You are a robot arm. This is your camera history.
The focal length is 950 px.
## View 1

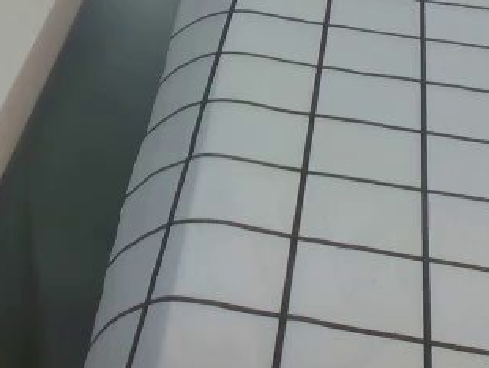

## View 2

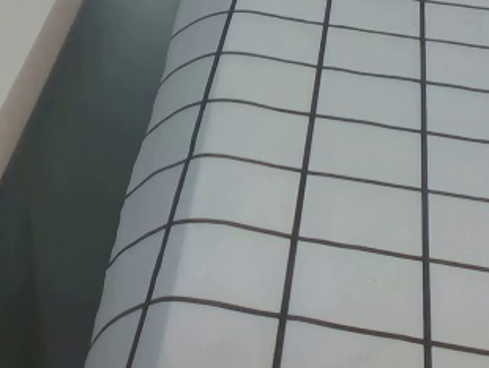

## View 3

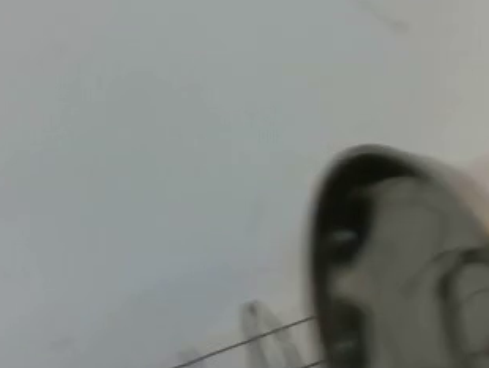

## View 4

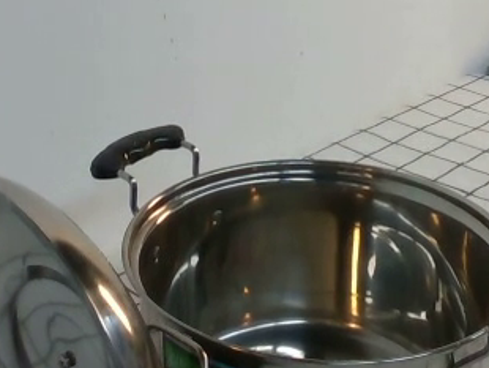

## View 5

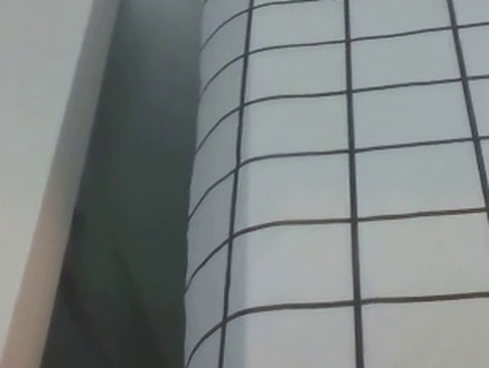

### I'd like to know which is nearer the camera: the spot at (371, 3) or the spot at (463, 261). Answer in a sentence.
The closer one is the spot at (463, 261).

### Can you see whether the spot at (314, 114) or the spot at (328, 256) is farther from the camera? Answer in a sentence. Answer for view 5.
The spot at (314, 114) is the more distant one.

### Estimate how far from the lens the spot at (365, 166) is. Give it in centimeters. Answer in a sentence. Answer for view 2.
The camera is 42.8cm from the spot at (365, 166).

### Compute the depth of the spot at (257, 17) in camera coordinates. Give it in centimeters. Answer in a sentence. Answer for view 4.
I'd say 79.3cm.

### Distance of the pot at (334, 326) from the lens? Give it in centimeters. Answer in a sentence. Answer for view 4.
I'd say 62.1cm.

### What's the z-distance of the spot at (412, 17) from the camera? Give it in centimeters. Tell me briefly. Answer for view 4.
Depth: 97.2cm.

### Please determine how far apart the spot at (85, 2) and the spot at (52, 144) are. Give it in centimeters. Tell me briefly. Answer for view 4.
About 10.3cm.

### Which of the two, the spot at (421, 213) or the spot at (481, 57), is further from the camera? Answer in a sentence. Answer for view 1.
The spot at (481, 57) is further.

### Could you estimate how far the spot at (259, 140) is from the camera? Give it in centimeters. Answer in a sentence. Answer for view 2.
I'd say 43.7cm.

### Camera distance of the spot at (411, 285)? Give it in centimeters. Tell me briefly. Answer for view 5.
About 36.4cm.

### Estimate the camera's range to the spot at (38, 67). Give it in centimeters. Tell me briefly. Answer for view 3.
Looks like 49.2cm.

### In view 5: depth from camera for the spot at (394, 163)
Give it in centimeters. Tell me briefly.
41.4cm.

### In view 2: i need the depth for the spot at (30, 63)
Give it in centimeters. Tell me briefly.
46.7cm from the camera.

